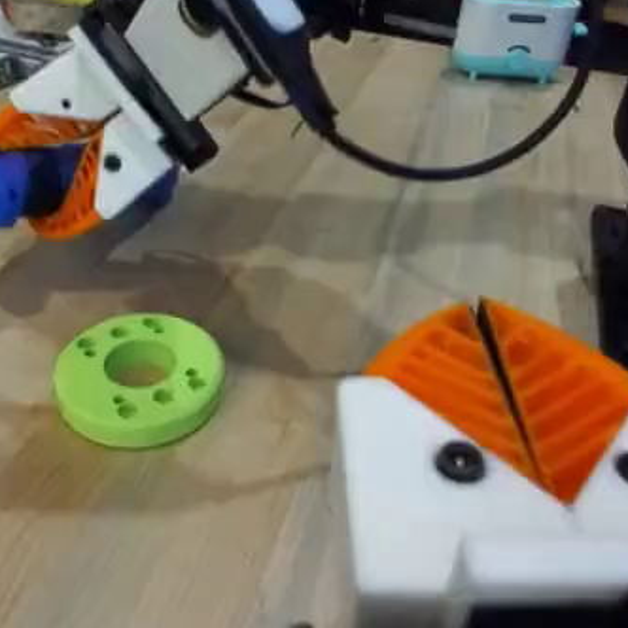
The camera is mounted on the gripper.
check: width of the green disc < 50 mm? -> No
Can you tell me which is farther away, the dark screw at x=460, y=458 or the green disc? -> The green disc
